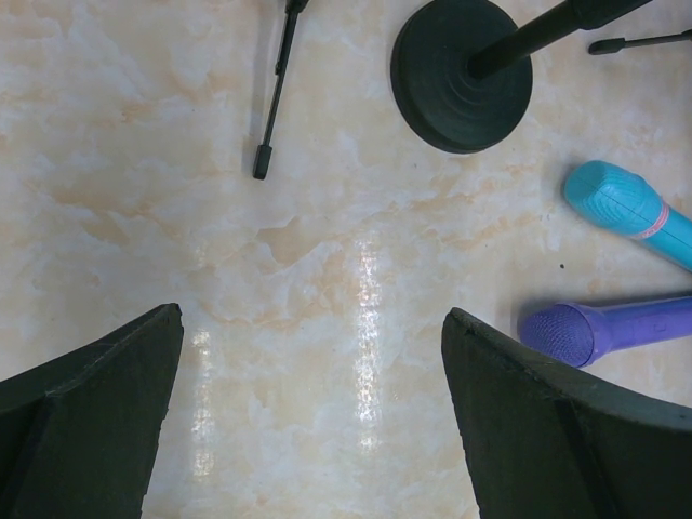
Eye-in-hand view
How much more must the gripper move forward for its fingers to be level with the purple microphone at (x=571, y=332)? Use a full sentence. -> The gripper's remaining advance to be level with the purple microphone at (x=571, y=332) is 8.9cm.
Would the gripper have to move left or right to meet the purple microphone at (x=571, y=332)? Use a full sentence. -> In the photo, the purple microphone at (x=571, y=332) is found to the right of the gripper.
